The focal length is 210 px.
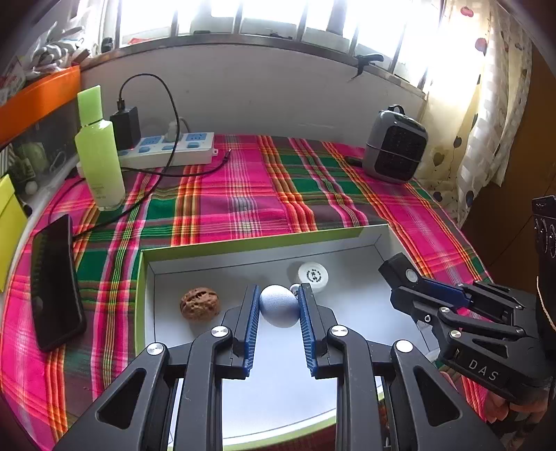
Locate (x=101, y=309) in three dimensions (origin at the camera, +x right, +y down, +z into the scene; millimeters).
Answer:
(-155, 65, 132)

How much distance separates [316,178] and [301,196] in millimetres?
62

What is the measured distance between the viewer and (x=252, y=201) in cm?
25.2

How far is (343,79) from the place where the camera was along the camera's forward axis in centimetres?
40.5

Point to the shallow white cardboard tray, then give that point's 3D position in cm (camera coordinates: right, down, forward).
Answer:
(347, 239), at (7.0, 0.4, 20.8)

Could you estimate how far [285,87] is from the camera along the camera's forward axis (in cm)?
40.6

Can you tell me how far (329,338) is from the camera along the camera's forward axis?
75 millimetres

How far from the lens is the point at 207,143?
29.8 centimetres

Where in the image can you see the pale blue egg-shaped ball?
[278,305]

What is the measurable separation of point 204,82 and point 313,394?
53.9 centimetres

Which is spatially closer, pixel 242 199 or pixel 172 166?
pixel 242 199

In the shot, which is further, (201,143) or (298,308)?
(201,143)

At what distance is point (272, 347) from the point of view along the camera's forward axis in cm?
14.6

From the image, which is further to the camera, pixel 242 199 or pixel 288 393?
pixel 242 199

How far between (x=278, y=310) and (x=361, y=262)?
0.142 meters

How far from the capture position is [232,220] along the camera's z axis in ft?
0.749

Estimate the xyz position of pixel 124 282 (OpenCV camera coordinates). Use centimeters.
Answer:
(-13.8, 4.2, 15.4)

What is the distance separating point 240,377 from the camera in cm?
6.5

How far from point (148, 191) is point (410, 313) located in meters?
0.312
